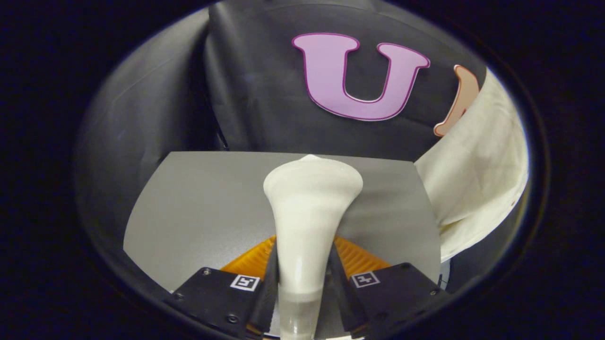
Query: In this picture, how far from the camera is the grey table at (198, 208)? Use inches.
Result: 8.4 in
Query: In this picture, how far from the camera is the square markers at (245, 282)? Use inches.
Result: 2.3 in
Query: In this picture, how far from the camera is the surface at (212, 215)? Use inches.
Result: 8.1 in
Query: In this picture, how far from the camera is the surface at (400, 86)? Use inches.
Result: 12.4 in
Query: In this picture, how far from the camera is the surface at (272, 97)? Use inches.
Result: 16.5 in
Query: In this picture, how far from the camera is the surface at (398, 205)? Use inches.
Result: 8.4 in
